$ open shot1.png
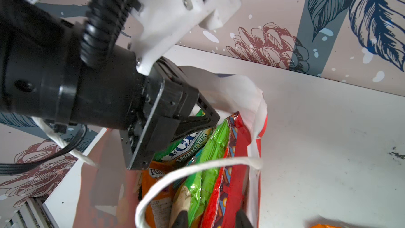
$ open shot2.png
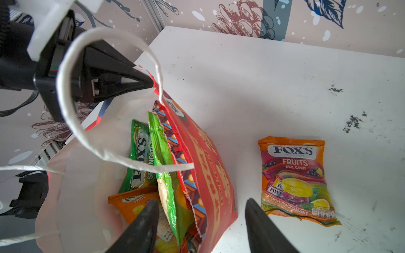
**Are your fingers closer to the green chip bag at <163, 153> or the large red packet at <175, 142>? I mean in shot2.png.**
The large red packet

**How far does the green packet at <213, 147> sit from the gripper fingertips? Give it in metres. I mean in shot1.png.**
0.087m

